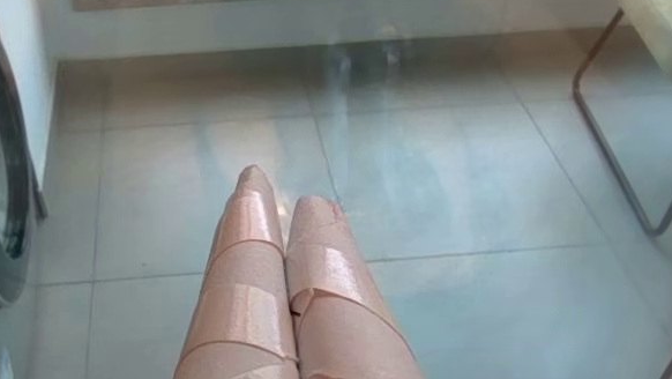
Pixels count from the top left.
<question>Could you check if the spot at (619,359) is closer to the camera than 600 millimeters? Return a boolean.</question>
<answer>False</answer>
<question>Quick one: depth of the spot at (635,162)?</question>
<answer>Roughly 739 millimeters from the viewpoint.</answer>
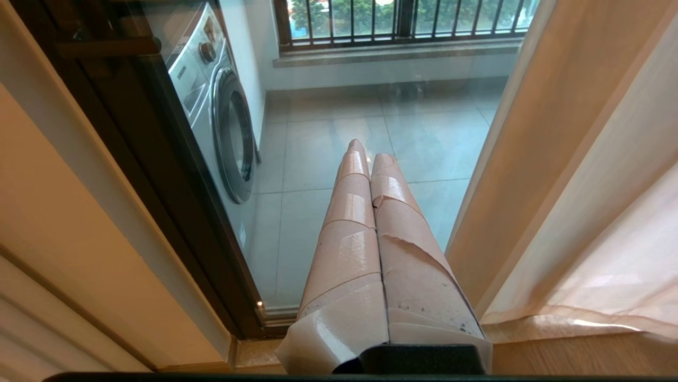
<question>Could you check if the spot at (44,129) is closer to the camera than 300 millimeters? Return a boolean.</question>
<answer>False</answer>
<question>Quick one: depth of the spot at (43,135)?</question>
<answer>Roughly 435 millimeters from the viewpoint.</answer>
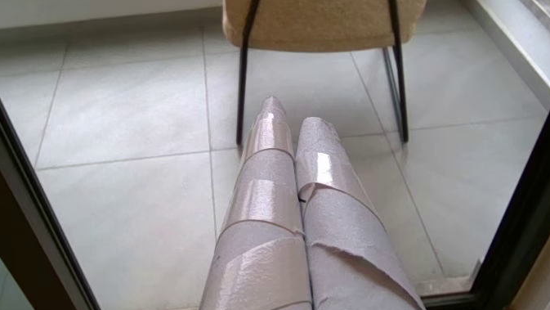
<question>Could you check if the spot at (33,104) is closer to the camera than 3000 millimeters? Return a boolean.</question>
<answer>True</answer>
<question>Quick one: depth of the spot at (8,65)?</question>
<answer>Roughly 2116 millimeters from the viewpoint.</answer>
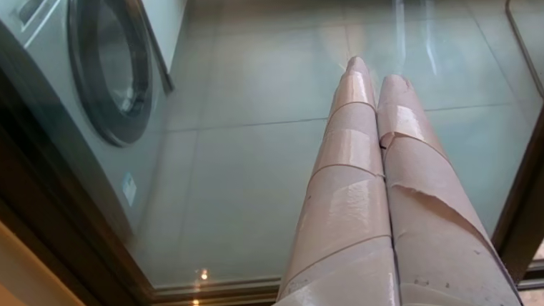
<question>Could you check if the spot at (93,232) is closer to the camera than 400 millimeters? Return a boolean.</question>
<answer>False</answer>
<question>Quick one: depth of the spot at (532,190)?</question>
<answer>Roughly 820 millimeters from the viewpoint.</answer>
